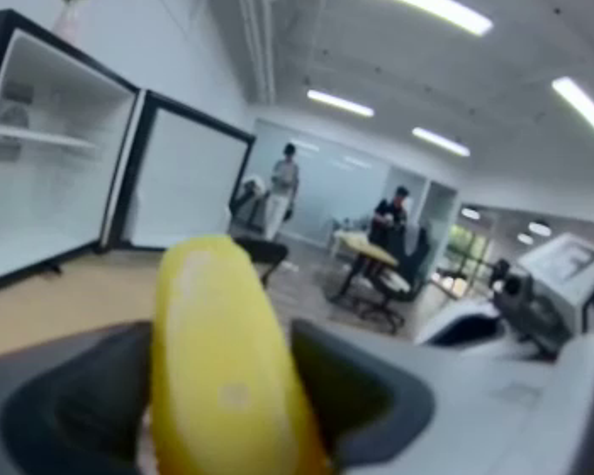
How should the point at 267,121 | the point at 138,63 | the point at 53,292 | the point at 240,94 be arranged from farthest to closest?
1. the point at 267,121
2. the point at 240,94
3. the point at 138,63
4. the point at 53,292

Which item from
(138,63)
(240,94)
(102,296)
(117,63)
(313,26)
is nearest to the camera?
(102,296)

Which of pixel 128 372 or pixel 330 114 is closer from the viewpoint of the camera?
pixel 128 372

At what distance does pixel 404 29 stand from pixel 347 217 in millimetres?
3505

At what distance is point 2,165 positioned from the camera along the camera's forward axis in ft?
1.005

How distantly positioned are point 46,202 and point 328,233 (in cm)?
515.5

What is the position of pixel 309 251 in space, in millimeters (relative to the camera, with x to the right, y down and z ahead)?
(241, 273, 4973)

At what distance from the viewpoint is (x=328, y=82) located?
4.711m

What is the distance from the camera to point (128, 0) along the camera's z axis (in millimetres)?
834

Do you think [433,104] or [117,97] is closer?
[117,97]

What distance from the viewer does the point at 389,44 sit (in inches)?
127.22

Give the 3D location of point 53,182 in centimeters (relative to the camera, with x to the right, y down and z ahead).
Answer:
(-65.7, -13.4, 48.2)

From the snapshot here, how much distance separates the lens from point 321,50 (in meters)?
3.818

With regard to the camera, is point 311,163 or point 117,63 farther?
point 311,163

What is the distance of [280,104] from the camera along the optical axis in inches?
189.37

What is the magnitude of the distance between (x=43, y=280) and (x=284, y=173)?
3.427 m

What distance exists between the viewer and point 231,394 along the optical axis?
7.5 cm

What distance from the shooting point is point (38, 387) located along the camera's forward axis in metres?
0.034

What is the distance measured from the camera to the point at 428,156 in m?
5.378

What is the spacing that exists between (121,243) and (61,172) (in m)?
0.268

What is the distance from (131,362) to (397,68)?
5.014 m

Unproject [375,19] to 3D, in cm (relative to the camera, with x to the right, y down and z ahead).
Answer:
(123.7, -276.5, 274.9)

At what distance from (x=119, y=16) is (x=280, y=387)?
67.09 inches
